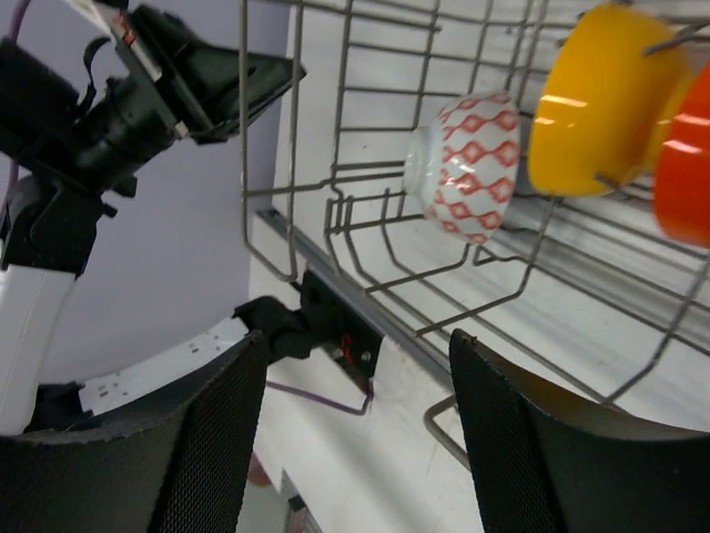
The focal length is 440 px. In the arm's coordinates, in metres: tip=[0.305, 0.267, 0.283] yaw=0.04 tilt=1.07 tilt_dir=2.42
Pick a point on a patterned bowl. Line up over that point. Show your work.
Patterned bowl: at (462, 161)
Spot straight below the gripper: (656, 247)
Error right in the image: about -0.085 m
Error up in the image: about 0.057 m
Image right, in the arm's axes = (cos(yaw), sin(yaw)) = (cos(0.04), sin(0.04)) = (0.999, 0.040)
Image up, in the arm's axes = (-sin(yaw), cos(yaw)) = (-0.040, 0.999)
Move = error right * image right + error up * image up = -0.085 * (0.999, 0.040) + 0.057 * (-0.040, 0.999) = (-0.087, 0.054) m
New position = tip + move = (0.305, 0.267) + (-0.087, 0.054) = (0.218, 0.321) m
Length of the move = sqrt((-0.087)^2 + 0.054^2) = 0.102 m
Lined up to begin with (within 0.02 m)? 0.102 >= 0.02, so no
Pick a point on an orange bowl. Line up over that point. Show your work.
Orange bowl: at (681, 194)
Spot straight below the gripper: (656, 247)
Error right in the image: about 0.045 m
Error up in the image: about 0.042 m
Image right, in the arm's axes = (cos(yaw), sin(yaw)) = (cos(0.04), sin(0.04)) = (0.999, 0.040)
Image up, in the arm's axes = (-sin(yaw), cos(yaw)) = (-0.040, 0.999)
Move = error right * image right + error up * image up = 0.045 * (0.999, 0.040) + 0.042 * (-0.040, 0.999) = (0.043, 0.044) m
New position = tip + move = (0.305, 0.267) + (0.043, 0.044) = (0.348, 0.311) m
Length of the move = sqrt(0.043^2 + 0.044^2) = 0.062 m
Lined up to begin with (within 0.02 m)? 0.062 >= 0.02, so no
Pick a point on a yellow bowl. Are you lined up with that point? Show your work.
Yellow bowl: at (610, 102)
Spot straight below the gripper: (656, 247)
Error right in the image: about 0.005 m (as if seen from straight overhead; perspective puts the point's pixel left of the landing spot)
Error up in the image: about 0.085 m
Image right, in the arm's axes = (cos(yaw), sin(yaw)) = (cos(0.04), sin(0.04)) = (0.999, 0.040)
Image up, in the arm's axes = (-sin(yaw), cos(yaw)) = (-0.040, 0.999)
Move = error right * image right + error up * image up = 0.005 * (0.999, 0.040) + 0.085 * (-0.040, 0.999) = (0.002, 0.085) m
New position = tip + move = (0.305, 0.267) + (0.002, 0.085) = (0.307, 0.352) m
Length of the move = sqrt(0.002^2 + 0.085^2) = 0.085 m
Lined up (within 0.02 m)? 0.085 >= 0.02, so no
